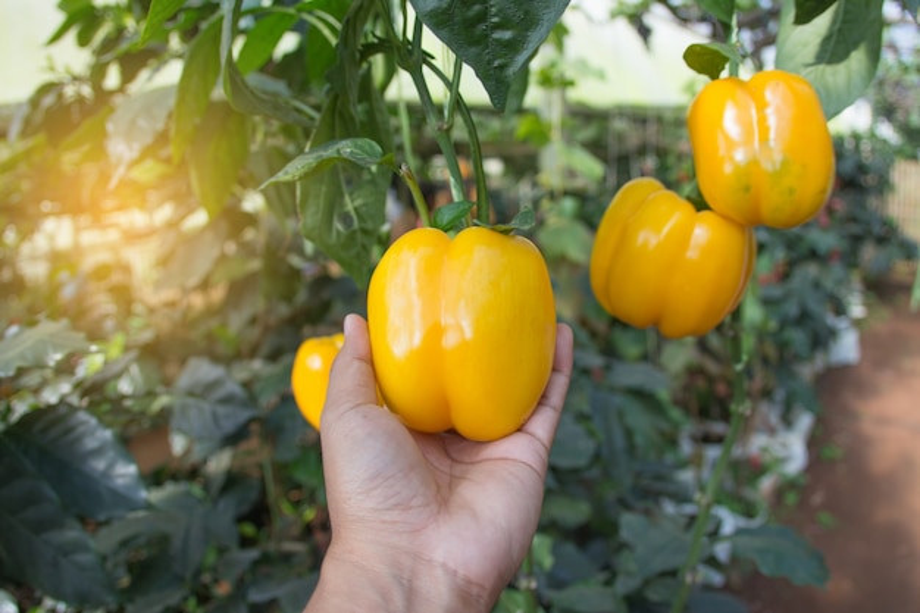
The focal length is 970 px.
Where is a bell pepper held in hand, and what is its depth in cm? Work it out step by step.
Pixel: (462, 331)
Edge pixels: (453, 238), (472, 438)
Apparent size = √((472 − 453)² + (438 − 238)²) = 201 px
Actual size ≈ 8.6 cm
Depth = focal length × actual size ÷ apparent size = 970 × 8.6 ÷ 201 = 41.5 cm
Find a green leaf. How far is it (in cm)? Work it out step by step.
Pixel: (347, 185)
Edge pixels: (346, 271), (365, 72)
Apparent size = √((365 − 346)² + (271 − 72)²) = 200 px
Actual size ≈ 10.1 cm
Depth = focal length × actual size ÷ apparent size = 970 × 10.1 ÷ 200 = 49.0 cm
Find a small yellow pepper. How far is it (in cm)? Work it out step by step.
Pixel: (669, 260)
Edge pixels: (597, 231), (742, 293)
Apparent size = √((742 − 597)² + (293 − 231)²) = 158 px
Actual size ≈ 8.4 cm
Depth = focal length × actual size ÷ apparent size = 970 × 8.4 ÷ 158 = 51.6 cm
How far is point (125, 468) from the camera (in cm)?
56.8
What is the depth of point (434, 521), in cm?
43.1
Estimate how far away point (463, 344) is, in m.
0.412
